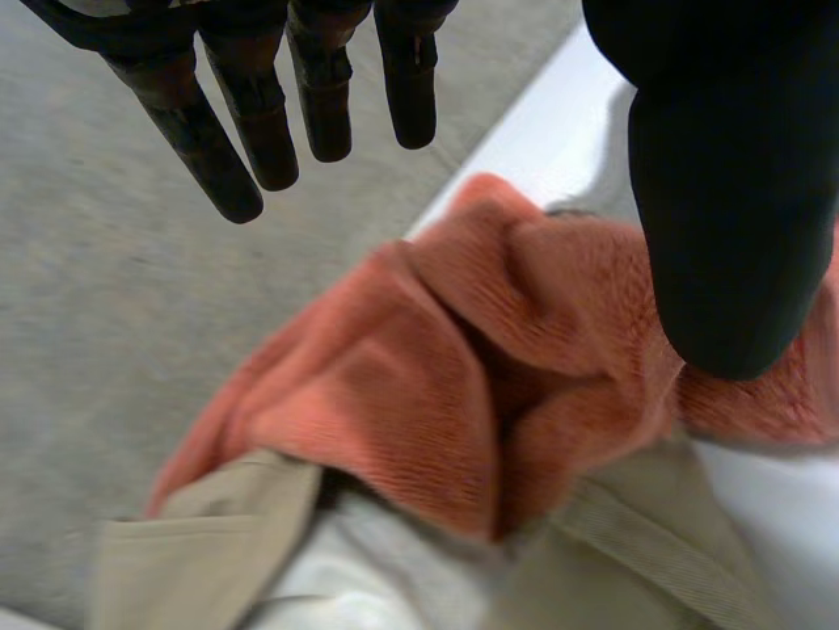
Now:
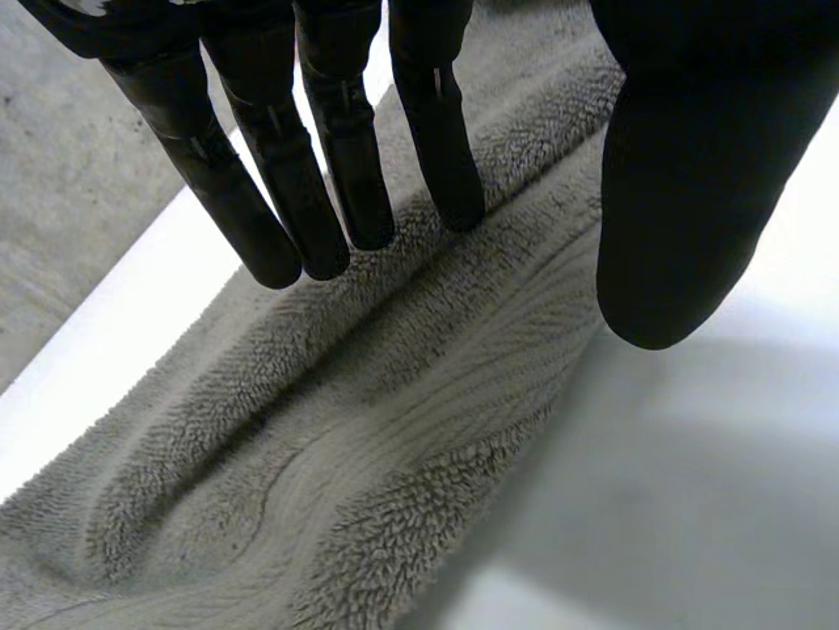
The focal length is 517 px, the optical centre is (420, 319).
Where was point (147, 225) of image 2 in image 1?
[526, 86]
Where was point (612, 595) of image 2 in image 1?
out of view
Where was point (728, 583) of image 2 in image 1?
out of view
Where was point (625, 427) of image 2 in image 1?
out of view
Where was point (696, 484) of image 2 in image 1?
out of view
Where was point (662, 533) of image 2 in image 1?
out of view
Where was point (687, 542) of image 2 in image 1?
out of view
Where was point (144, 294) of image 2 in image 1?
[565, 129]
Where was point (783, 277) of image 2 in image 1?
out of view
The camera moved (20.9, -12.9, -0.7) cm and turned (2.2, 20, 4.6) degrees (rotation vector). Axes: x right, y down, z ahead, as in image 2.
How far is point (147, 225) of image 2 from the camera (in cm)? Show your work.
Same point in image 1: (526, 86)
Lens distortion: small
Without the rotation = (526, 86) rotated by (-2.2, -20, -4.6) degrees = (326, 110)
Disparity in x = 326 - 147 = 179 px
Pixels from centre = 326 - 420 = -94 px
Depth = (focal length * move right - pixels from centre * move ahead) / disparity = (517 * 20.9 - (-94) * (-0.7)) / 179 = (10805.3 - 65.8) / 179 = 10739.5 / 179 = 60.0 cm
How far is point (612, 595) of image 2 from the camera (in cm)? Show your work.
Same point in image 1: out of view, so can't triangulate
Estimated depth ≈ 15.6 cm
